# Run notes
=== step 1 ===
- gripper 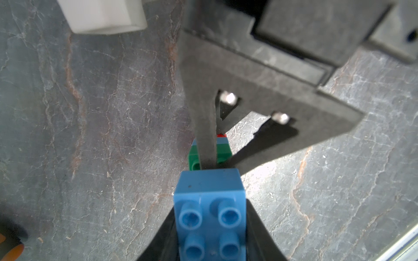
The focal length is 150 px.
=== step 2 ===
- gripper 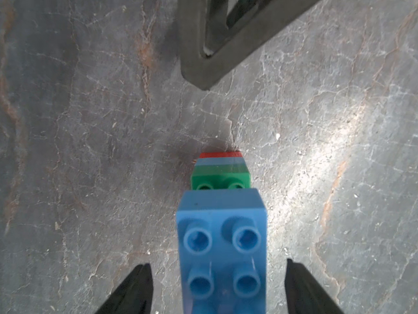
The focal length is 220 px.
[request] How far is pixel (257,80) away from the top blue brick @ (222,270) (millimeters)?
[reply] 125 mm
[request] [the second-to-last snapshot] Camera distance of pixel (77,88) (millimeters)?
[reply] 153 mm
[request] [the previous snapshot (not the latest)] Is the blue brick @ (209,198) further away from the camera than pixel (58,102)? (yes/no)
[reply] no
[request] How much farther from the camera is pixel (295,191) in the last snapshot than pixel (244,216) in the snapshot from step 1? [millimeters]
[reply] 102 mm
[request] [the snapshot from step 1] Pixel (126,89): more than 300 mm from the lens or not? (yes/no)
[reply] no
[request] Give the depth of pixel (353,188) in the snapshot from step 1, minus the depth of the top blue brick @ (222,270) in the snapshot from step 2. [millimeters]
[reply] 90 mm
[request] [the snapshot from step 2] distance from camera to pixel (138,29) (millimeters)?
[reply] 155 mm
